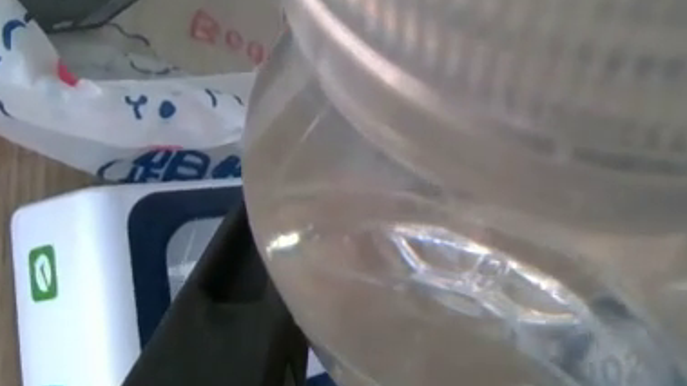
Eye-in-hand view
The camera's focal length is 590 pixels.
Q: Guess how far the scanner at pixel (107, 343) is from the lens.
1: 15.6 inches 2: 3.8 inches 3: 7.7 inches
A: 3
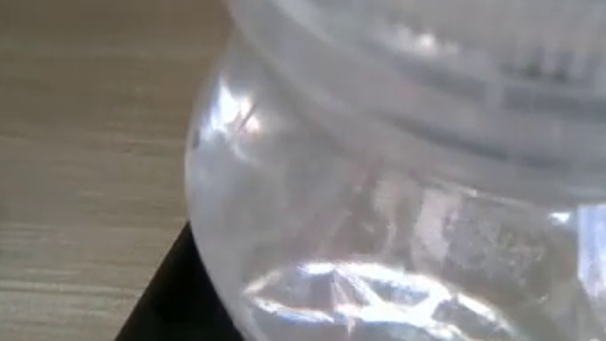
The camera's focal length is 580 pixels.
Q: Guess how far pixel (112, 222) is from the lens.
1: 22.5 inches 2: 32.7 inches 3: 10.7 inches 4: 15.5 inches
A: 3
